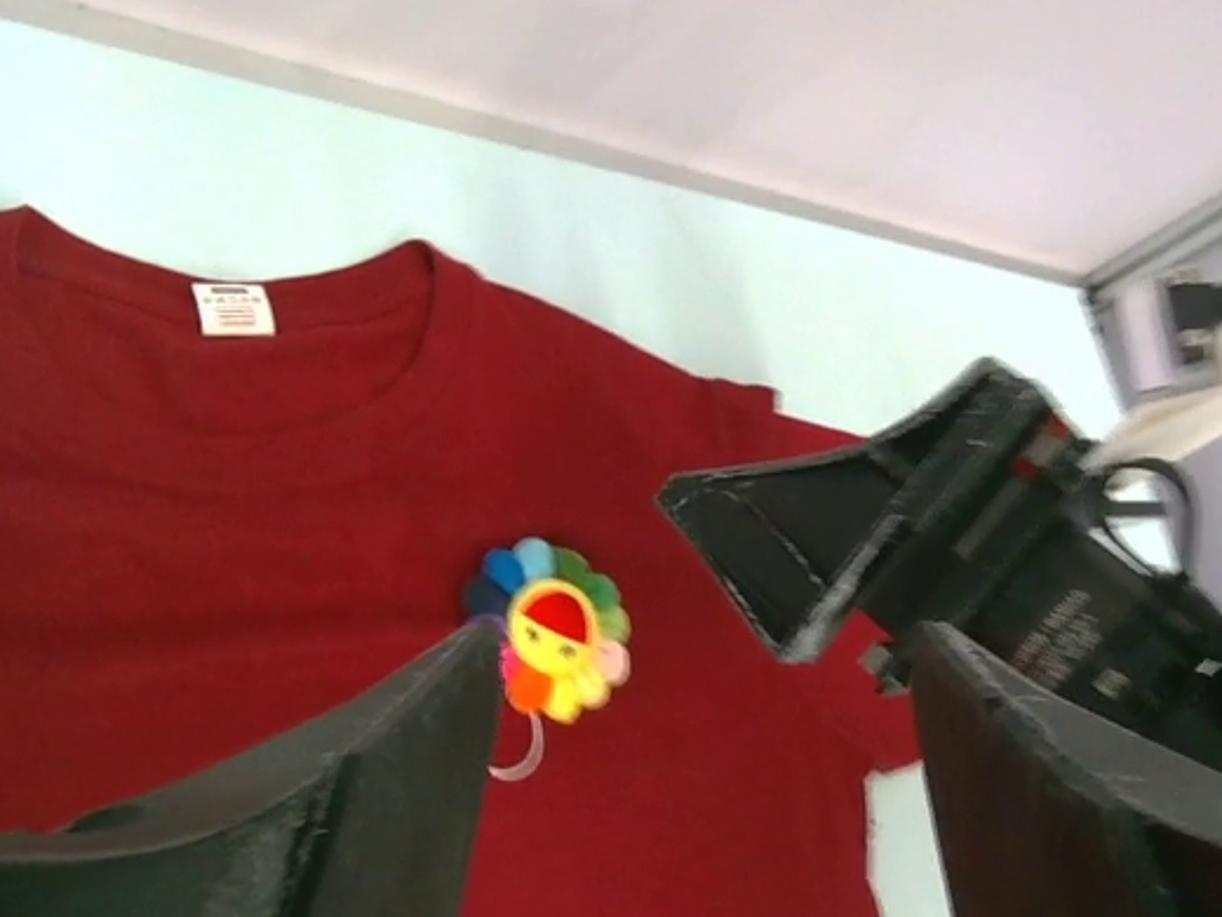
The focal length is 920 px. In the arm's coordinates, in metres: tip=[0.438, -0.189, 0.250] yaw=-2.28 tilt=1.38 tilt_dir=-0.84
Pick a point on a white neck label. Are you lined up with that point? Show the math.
White neck label: at (231, 309)
Going straight down, the gripper lands at: (347, 829)
Error right in the picture ≈ -0.077 m
Error up in the picture ≈ 0.183 m
Picture right, in the arm's axes = (cos(yaw), sin(yaw)) = (cos(-2.28), sin(-2.28)) = (-0.651, -0.759)
Picture up, in the arm's axes = (-sin(yaw), cos(yaw)) = (0.759, -0.651)
Move = error right * picture right + error up * picture up = -0.077 * (-0.651, -0.759) + 0.183 * (0.759, -0.651) = (0.189, -0.061) m
Goal = tip + move = (0.438, -0.189) + (0.189, -0.061) = (0.627, -0.250) m
Distance to move = sqrt(0.189^2 + (-0.061)^2) = 0.199 m
Lined up (within 0.02 m)? 0.199 >= 0.02, so no
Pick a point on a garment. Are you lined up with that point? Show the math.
Garment: at (212, 532)
Going straight down, the gripper lands at: (347, 829)
Error right in the picture ≈ -0.063 m
Error up in the picture ≈ 0.093 m
Picture right, in the arm's axes = (cos(yaw), sin(yaw)) = (cos(-2.28), sin(-2.28)) = (-0.651, -0.759)
Picture up, in the arm's axes = (-sin(yaw), cos(yaw)) = (0.759, -0.651)
Move = error right * picture right + error up * picture up = -0.063 * (-0.651, -0.759) + 0.093 * (0.759, -0.651) = (0.112, -0.013) m
Goal = tip + move = (0.438, -0.189) + (0.112, -0.013) = (0.550, -0.202) m
Distance to move = sqrt(0.112^2 + (-0.013)^2) = 0.113 m
Lined up (within 0.02 m)? 0.113 >= 0.02, so no
